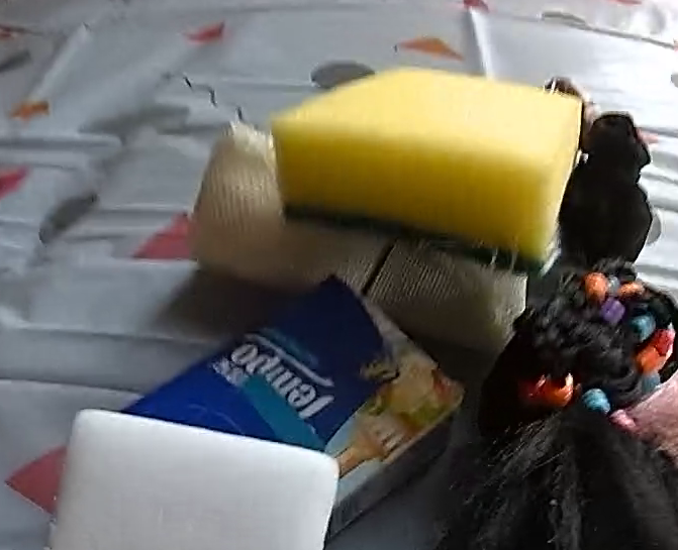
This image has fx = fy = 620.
(1) how far away is pixel [441, 407] from pixel [575, 362]
Report lengths in inches. Just the number.
Solution: 1.4
(2) What's the depth to pixel [101, 273]? Report lengths in inches. Just the number.
Solution: 8.3
(3) Tell me the distance between pixel [101, 273] and pixel [110, 510]. Report lengths in inches. Just the number.
Solution: 4.6
(4) Which one's further back, pixel [110, 510] or pixel [74, 195]?
Solution: pixel [74, 195]
(5) Camera distance of pixel [441, 407]? Report lengths in inches. Just the number.
Solution: 5.8
(6) Which lies at the greater depth: pixel [575, 362] or pixel [526, 14]?
Solution: pixel [526, 14]
